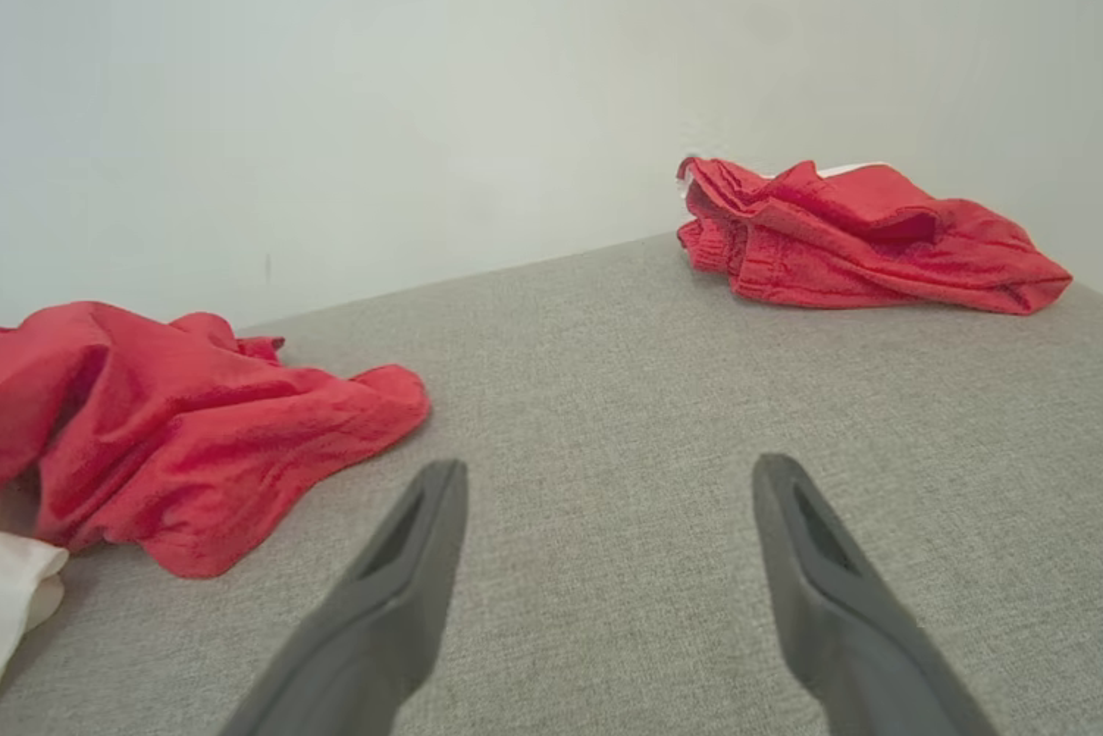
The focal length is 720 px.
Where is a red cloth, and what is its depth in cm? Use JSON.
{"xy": [846, 240], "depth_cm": 33.2}
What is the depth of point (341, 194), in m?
0.575
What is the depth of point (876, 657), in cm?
7.7
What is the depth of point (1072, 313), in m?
0.332
